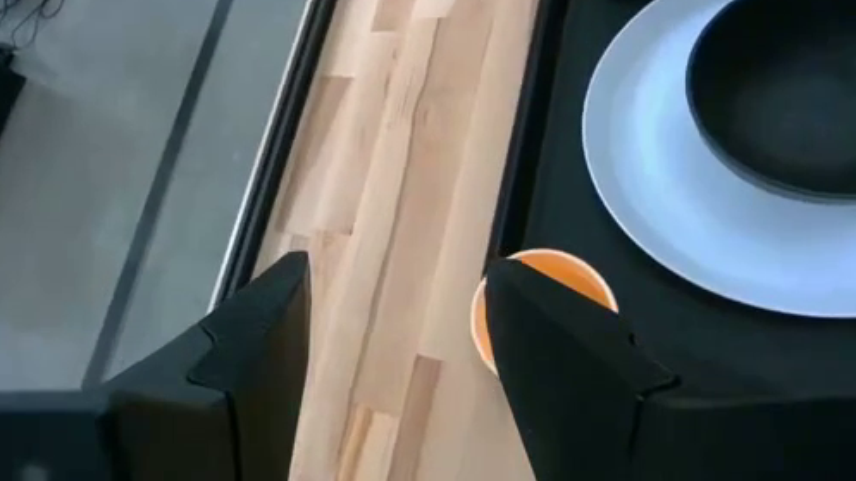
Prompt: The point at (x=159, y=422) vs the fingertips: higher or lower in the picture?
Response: lower

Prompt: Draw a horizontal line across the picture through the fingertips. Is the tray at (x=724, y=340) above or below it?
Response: below

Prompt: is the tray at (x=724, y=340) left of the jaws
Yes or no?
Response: no

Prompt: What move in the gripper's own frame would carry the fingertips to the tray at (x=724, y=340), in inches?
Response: 9.3 in right, 6.6 in down, 8.3 in forward

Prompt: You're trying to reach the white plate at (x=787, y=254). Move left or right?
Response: right

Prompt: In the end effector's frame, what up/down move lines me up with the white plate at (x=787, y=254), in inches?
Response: 4.5 in down

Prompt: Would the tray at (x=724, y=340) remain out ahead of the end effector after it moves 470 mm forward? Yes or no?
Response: no

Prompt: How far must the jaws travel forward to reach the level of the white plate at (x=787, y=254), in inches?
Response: ~9.0 in

